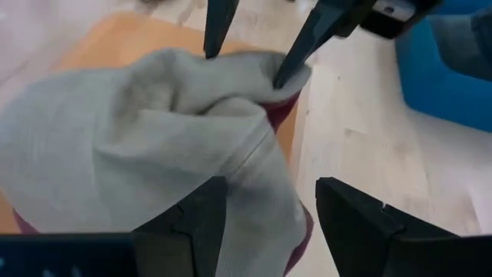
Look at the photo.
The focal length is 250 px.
Measured only along the gripper's pointing direction, how far away from the fingertips is the blue bin seen at column 444, row 93, in mm? Leave out the unit.
Answer:
192
Please report the up or down distance, in the wrist camera image, between the gripper's pointing line and the blue bin seen at column 444, row 93. I need it in mm. Leave out the unit. Use signs: + is up.
Answer:
+7
Relative to the gripper, how far over to the left or right is the blue bin seen at column 444, row 93, in mm? Leave out the unit. Positive means right.
Answer:
+218
